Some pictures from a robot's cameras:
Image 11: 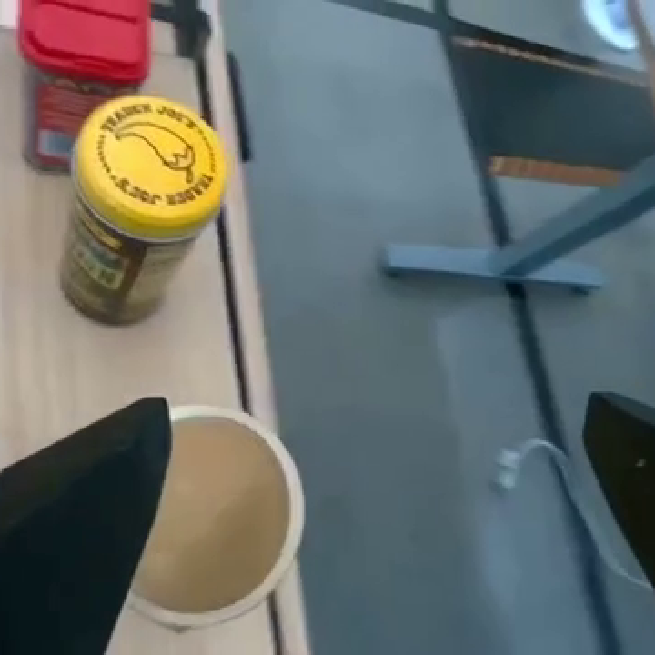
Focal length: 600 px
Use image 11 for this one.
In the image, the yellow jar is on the left.
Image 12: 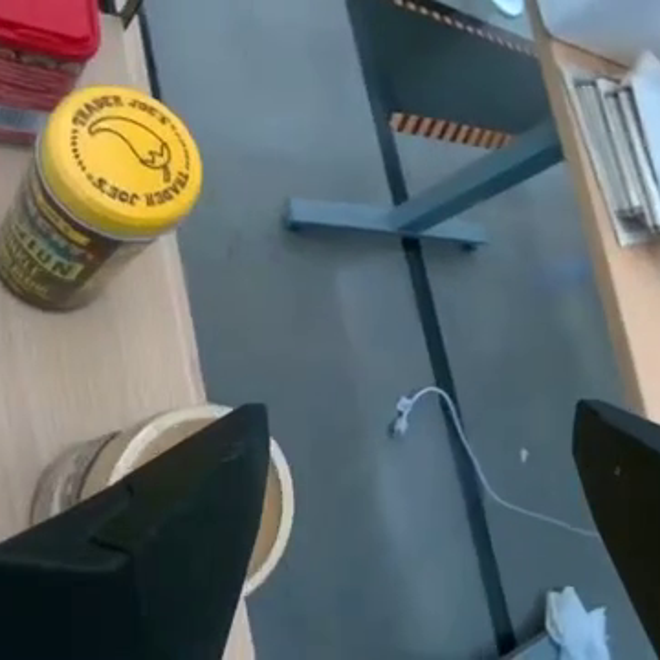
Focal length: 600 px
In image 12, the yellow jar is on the left.
